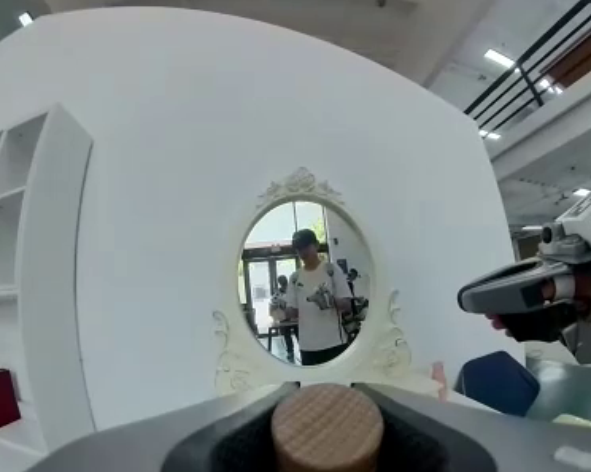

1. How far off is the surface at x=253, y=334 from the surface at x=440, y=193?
Approximately 94 cm
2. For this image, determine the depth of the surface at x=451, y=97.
Approximately 290 cm
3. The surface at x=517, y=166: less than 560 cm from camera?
Yes
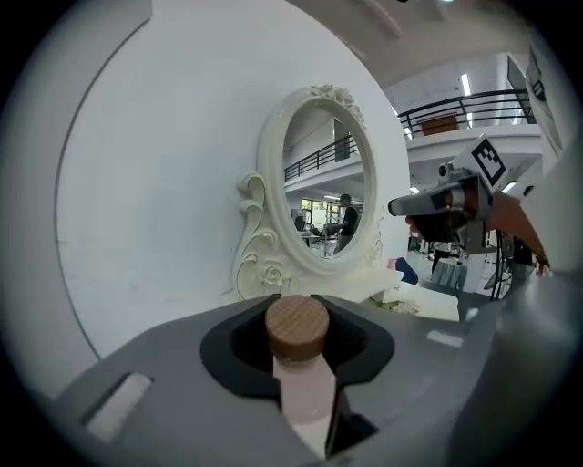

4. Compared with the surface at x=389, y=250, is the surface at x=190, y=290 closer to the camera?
Yes
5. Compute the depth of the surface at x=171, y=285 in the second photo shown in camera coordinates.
Approximately 24 cm
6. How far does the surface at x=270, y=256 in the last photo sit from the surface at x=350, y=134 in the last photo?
Approximately 60 cm
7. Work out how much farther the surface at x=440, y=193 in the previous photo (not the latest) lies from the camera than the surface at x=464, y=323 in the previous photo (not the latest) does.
Approximately 16 cm
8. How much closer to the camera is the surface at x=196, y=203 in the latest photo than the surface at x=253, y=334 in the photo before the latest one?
46 cm
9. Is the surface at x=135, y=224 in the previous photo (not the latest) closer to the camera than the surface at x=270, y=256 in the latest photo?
No
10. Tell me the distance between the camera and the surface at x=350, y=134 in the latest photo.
Approximately 50 cm
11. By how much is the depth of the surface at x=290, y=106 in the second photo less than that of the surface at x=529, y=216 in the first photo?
367 cm
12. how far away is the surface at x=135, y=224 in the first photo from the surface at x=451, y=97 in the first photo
Approximately 403 cm
